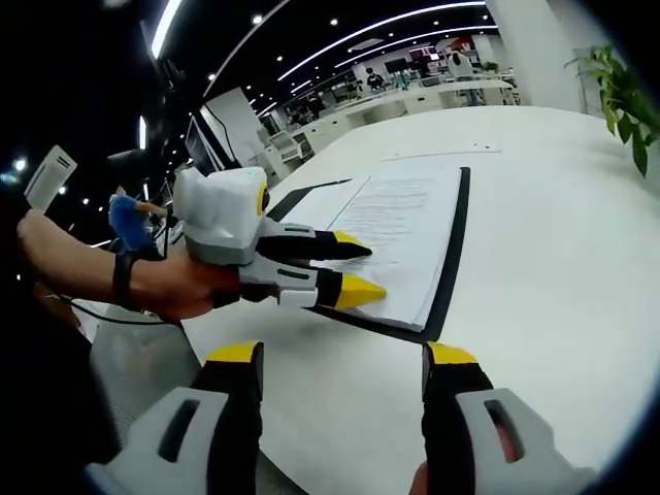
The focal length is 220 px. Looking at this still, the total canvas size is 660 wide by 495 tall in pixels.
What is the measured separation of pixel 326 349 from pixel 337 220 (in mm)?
215

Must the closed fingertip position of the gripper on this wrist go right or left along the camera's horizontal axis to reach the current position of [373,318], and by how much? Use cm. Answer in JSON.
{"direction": "right", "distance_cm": 2.9}

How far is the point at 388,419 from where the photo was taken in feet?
0.409

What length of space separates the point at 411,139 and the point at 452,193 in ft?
1.244

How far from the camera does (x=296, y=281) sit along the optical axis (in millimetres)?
173

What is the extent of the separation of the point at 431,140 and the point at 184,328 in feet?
2.427

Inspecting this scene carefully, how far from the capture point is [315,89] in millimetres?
4382

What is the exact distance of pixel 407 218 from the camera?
274 mm

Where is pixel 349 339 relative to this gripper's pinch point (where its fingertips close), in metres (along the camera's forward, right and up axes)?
(0.070, 0.006, -0.021)

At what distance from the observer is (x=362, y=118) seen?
2.601 m

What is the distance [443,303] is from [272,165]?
384.1cm

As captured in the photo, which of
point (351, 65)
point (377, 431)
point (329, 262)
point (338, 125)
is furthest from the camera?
point (351, 65)

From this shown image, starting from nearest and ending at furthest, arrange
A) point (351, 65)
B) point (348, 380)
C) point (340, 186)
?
point (348, 380), point (340, 186), point (351, 65)

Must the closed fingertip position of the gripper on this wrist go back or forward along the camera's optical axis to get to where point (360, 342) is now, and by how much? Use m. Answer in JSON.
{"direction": "forward", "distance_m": 0.063}

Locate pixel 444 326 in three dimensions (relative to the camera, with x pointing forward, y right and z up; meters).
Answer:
(0.162, 0.091, -0.063)

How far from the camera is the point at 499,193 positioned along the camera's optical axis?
0.242 m

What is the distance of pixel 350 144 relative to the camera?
0.790 meters

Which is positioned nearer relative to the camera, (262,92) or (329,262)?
(329,262)

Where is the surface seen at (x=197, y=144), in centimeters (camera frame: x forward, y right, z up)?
(53.6, -45.6, 34.9)

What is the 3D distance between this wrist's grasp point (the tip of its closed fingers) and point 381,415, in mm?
68

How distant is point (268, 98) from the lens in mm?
4279

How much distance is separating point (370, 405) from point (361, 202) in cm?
30.2

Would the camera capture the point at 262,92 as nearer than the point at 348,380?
No

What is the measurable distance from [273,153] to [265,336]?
142.47 inches

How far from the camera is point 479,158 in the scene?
0.332 meters

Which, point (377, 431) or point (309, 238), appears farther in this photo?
point (309, 238)

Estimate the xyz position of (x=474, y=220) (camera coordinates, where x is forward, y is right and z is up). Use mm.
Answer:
(231, 169, 40)
